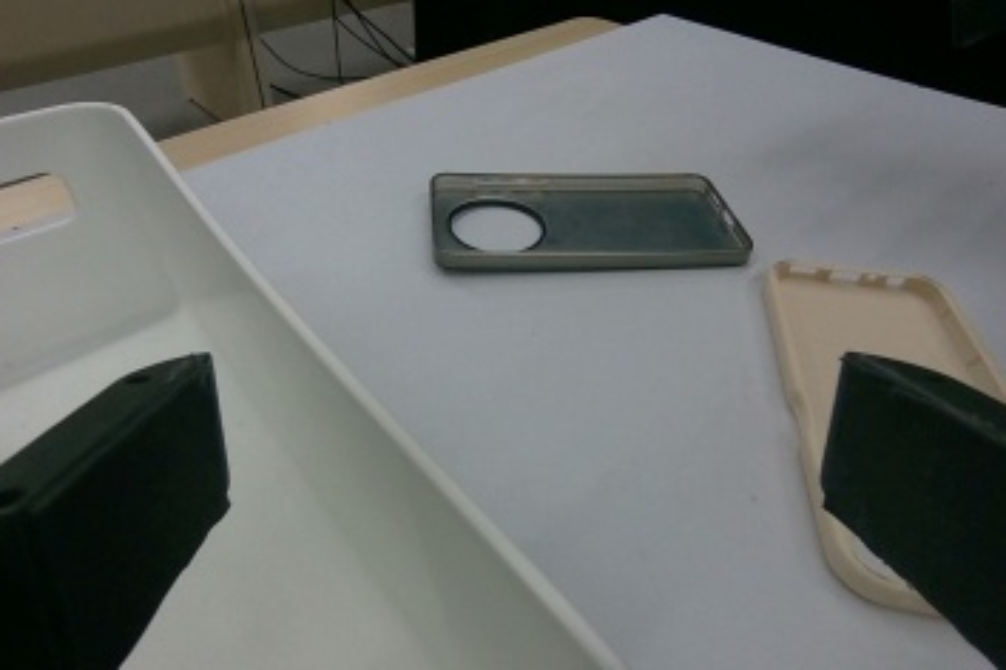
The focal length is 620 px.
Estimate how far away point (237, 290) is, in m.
0.172
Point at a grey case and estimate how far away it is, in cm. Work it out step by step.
Location: (583, 220)
Edges: (433, 222), (740, 222)
Span in the image = 740 − 433 = 307 px
Real span ≈ 17.1 cm
Distance from the camera = focal length × real span / span in the image = 620 × 17.1 / 307 = 34.5 cm
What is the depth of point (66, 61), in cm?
134.3
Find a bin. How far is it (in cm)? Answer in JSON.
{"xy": [86, 316], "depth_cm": 25.8}
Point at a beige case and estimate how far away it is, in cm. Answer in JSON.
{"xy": [879, 316], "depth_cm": 29.5}
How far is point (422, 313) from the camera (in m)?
0.289
